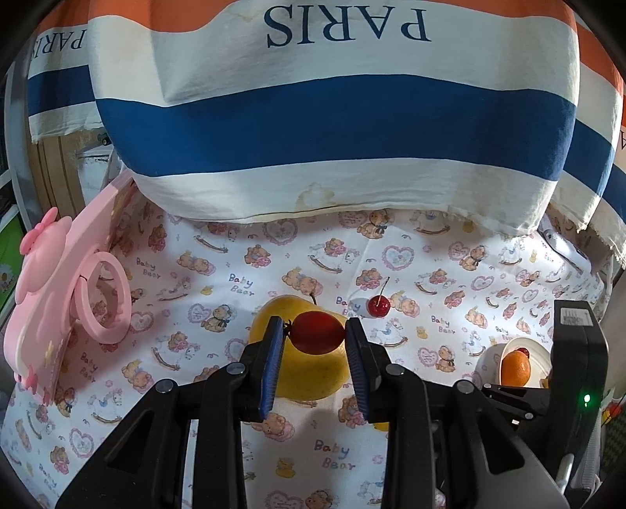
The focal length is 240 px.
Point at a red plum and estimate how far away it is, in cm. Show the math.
Pixel: (318, 332)
Edge pixels: (312, 355), (323, 311)
Size in pixels = sqrt((323 - 312)**2 + (355 - 311)**2) = 45 px
Real size ~ 2.3 cm
Distance from the camera = focal length * real size / size in pixels = 240 * 2.3 / 45 = 12.3 cm
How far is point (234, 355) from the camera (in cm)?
20.7
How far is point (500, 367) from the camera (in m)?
0.20
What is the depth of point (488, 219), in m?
0.14
